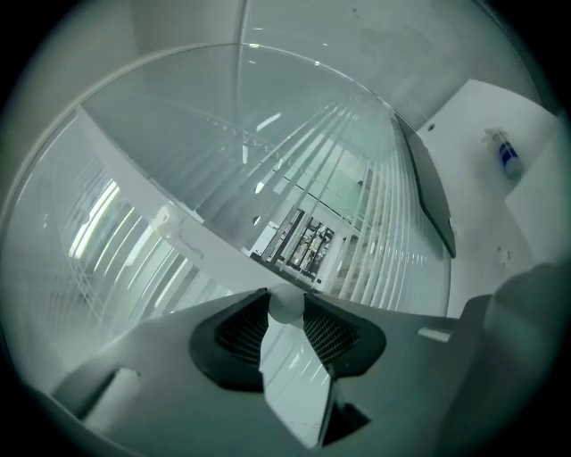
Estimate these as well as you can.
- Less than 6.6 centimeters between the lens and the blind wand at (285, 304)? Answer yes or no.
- No.
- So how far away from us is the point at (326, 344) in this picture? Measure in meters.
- 0.071 meters.
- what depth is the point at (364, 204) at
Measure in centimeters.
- 20.4 centimeters.
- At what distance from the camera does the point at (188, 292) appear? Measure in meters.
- 0.107 meters.
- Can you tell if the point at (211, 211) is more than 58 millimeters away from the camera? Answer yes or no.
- Yes.
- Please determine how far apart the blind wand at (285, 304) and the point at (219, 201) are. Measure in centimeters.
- 12.8 centimeters.
